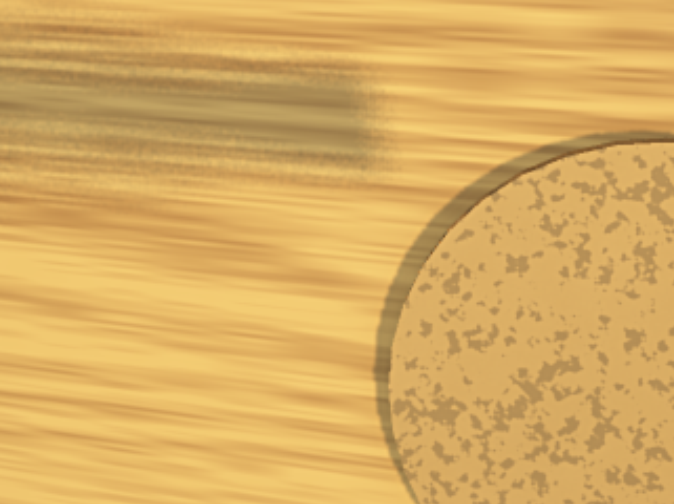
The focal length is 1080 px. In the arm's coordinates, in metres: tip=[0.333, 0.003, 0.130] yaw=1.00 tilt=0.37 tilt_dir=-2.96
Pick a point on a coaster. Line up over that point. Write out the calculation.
Coaster: at (647, 370)
Going straight down, the gripper lands at: (408, 242)
Gap right in the picture ≈ 0.042 m
Gap up in the picture ≈ -0.019 m
Picture right, in the arm's axes = (cos(yaw), sin(yaw)) = (cos(1.00), sin(1.00)) = (0.540, 0.841)
Picture up, in the arm's axes = (-sin(yaw), cos(yaw)) = (-0.841, 0.540)
Move = gap right * picture right + gap up * picture up = 0.042 * (0.540, 0.841) + (-0.019) * (-0.841, 0.540) = (0.039, 0.025) m
Goal = tip + move = (0.333, 0.003) + (0.039, 0.025) = (0.372, 0.028) m
Length of the move = sqrt(0.039^2 + 0.025^2) = 0.046 m
Already lined up (within 0.02 m)? 0.046 >= 0.02, so no
